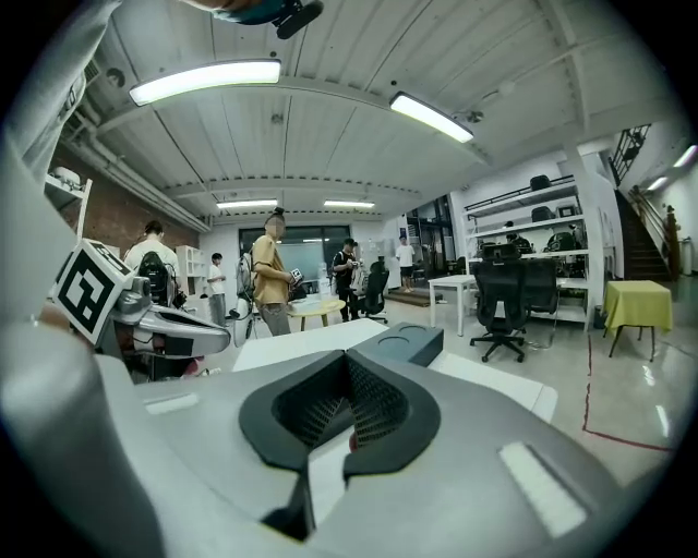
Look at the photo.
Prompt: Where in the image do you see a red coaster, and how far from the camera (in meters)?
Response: I don't see a red coaster.

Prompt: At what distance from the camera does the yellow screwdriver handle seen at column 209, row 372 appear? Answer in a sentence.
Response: There isn't a yellow screwdriver handle in this view.

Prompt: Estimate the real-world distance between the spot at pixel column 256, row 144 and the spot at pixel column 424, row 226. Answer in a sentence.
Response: The 3D distance between the spot at pixel column 256, row 144 and the spot at pixel column 424, row 226 comes to 5.11 m.

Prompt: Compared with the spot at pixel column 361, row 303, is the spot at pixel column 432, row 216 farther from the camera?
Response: Yes.

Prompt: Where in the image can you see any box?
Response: column 406, row 344

